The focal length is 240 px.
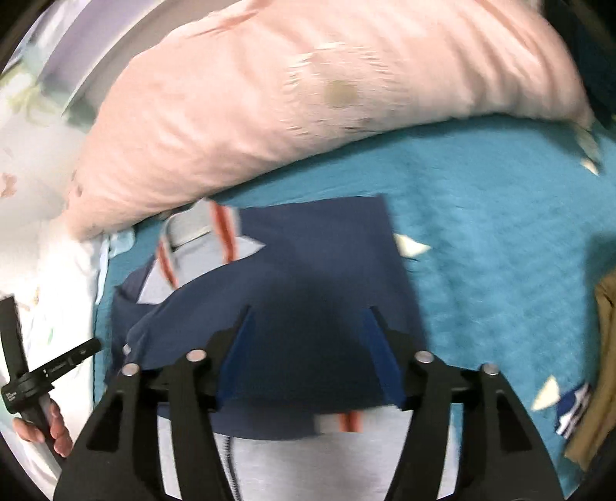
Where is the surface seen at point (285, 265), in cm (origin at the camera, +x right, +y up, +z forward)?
(-2.4, -1.6, 25.6)

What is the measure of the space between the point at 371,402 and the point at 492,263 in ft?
0.595

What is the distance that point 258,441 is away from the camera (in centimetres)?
18.0

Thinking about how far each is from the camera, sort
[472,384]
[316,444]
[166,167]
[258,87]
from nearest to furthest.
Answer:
[472,384]
[316,444]
[258,87]
[166,167]

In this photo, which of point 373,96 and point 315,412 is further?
point 373,96

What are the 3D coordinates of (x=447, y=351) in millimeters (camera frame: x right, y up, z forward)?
(127, -92, 176)

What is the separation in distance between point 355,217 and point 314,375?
167 millimetres

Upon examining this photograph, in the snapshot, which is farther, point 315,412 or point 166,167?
point 166,167

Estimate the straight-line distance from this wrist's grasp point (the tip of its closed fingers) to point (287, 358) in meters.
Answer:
0.103

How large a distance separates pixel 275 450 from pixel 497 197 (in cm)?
37.0

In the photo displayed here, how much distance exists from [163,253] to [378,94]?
372 mm

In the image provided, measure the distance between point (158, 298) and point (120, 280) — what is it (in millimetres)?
183

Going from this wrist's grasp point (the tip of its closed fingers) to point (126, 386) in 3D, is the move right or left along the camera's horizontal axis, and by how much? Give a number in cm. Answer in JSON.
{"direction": "left", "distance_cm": 6.3}

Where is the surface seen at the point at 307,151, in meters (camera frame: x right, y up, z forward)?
(-0.001, 0.129, 0.291)

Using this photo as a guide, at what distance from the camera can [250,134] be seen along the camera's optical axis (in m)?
0.276

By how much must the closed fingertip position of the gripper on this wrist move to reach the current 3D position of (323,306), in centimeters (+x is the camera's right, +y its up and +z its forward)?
(1.4, -1.8, 9.5)

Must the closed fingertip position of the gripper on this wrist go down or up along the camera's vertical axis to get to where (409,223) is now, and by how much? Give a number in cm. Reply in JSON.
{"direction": "up", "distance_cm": 6.6}

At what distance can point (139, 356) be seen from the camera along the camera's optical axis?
244mm

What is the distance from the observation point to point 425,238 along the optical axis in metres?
0.228

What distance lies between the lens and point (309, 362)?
0.660ft

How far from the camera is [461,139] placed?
258 mm

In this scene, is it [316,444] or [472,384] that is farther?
[316,444]

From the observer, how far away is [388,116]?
0.262 meters

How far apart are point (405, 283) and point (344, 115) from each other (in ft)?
0.697

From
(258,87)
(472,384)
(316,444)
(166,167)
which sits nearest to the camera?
(472,384)

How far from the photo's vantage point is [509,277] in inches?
7.02

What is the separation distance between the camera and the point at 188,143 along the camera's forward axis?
281mm
